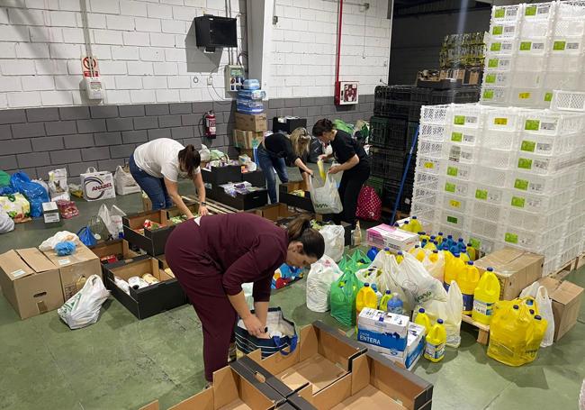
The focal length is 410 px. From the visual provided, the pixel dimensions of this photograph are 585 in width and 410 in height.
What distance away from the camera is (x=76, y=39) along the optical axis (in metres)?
5.73

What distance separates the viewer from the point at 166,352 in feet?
8.99

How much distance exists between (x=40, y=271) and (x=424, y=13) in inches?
532

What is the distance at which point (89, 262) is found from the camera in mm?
3281

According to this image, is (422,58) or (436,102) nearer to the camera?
(436,102)

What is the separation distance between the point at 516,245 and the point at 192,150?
8.85ft

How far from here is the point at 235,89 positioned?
292 inches

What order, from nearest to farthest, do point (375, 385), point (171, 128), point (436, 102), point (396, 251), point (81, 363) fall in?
point (375, 385) → point (81, 363) → point (396, 251) → point (436, 102) → point (171, 128)

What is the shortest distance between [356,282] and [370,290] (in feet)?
0.65

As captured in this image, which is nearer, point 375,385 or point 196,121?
point 375,385

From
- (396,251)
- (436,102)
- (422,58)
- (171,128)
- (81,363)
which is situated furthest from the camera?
(422,58)

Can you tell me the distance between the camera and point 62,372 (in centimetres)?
256

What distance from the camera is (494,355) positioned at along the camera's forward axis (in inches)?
106

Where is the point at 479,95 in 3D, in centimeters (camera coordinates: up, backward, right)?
(132, -498, 225)

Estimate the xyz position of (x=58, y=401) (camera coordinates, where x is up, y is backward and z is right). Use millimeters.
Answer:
(-1105, -2332, -1320)

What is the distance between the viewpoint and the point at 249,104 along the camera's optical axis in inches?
290

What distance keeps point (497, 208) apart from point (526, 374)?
133 cm

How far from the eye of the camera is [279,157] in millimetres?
4887

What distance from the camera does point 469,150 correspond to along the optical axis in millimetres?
3467

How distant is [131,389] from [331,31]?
7837 millimetres

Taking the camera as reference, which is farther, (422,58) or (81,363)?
(422,58)

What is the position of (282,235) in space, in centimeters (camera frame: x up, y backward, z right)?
(-14, -184, -5)

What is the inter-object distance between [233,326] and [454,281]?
5.09 ft
